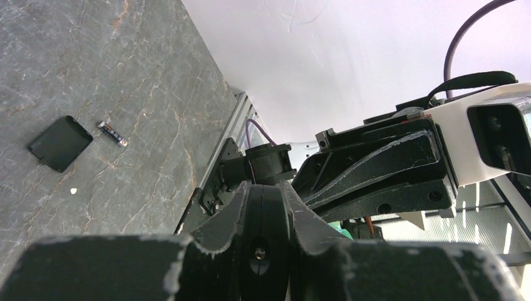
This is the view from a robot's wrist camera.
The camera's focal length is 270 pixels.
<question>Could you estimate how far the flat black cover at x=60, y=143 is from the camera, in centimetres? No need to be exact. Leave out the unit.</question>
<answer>29</answer>
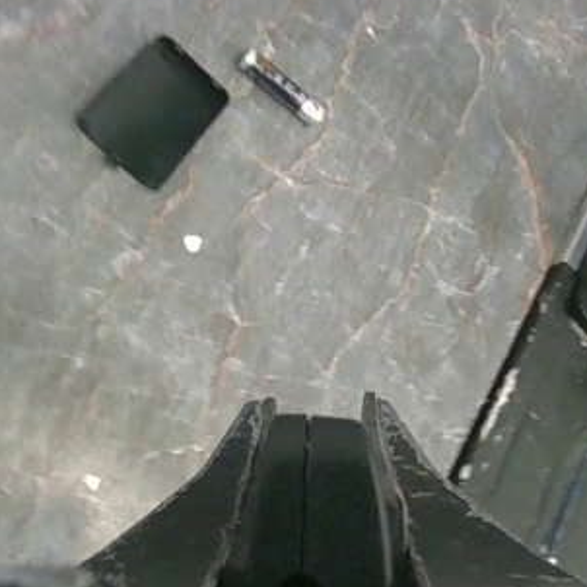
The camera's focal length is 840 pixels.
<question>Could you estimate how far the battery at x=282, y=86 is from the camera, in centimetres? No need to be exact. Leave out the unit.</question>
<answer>36</answer>
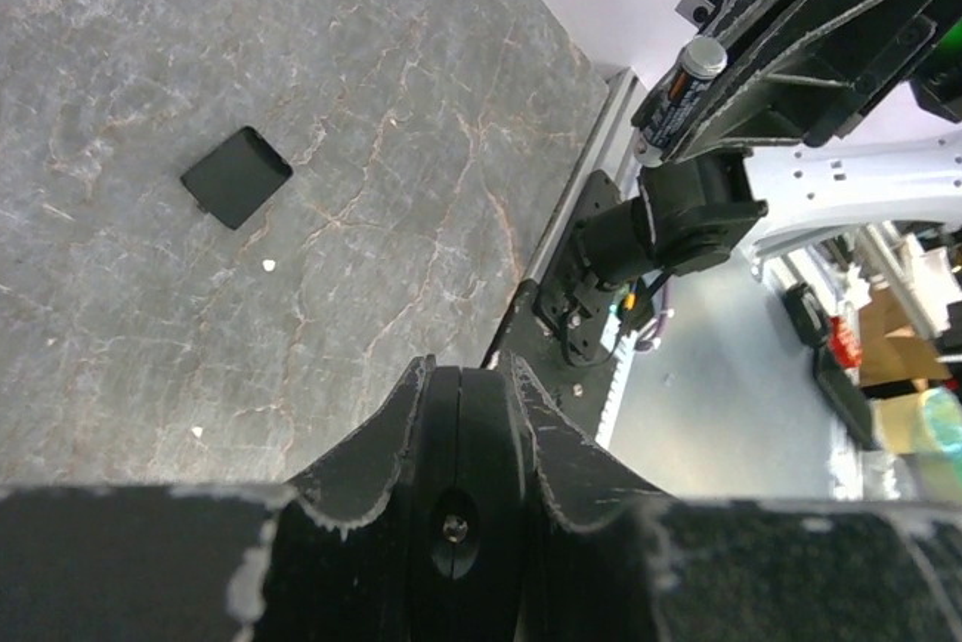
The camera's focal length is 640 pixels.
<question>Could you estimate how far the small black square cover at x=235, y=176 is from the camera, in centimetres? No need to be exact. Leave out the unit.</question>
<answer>35</answer>
